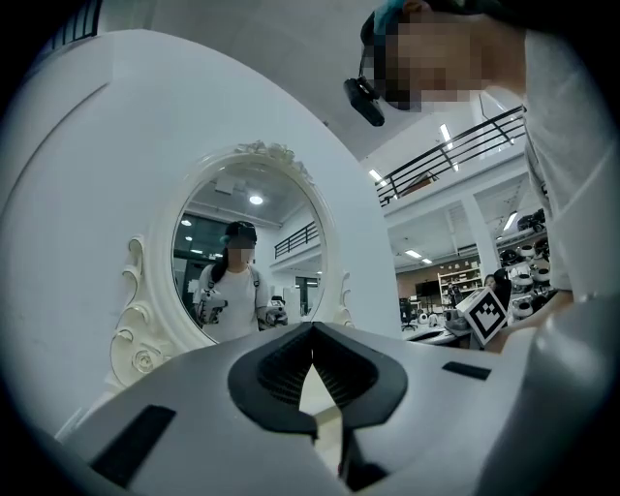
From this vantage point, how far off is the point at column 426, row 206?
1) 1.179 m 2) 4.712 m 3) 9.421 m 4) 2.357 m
4)
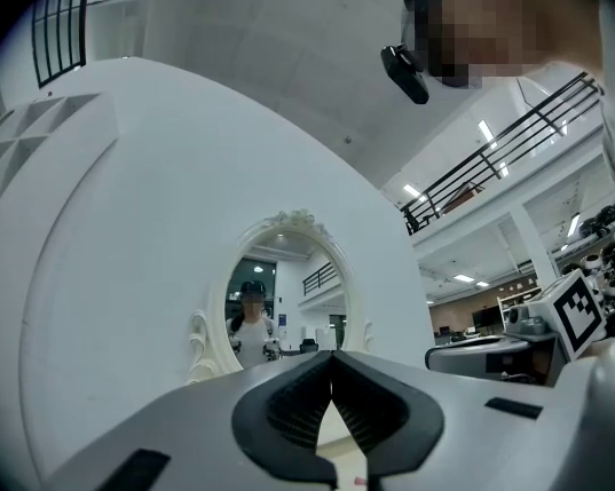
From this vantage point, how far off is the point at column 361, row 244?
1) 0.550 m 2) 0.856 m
2)
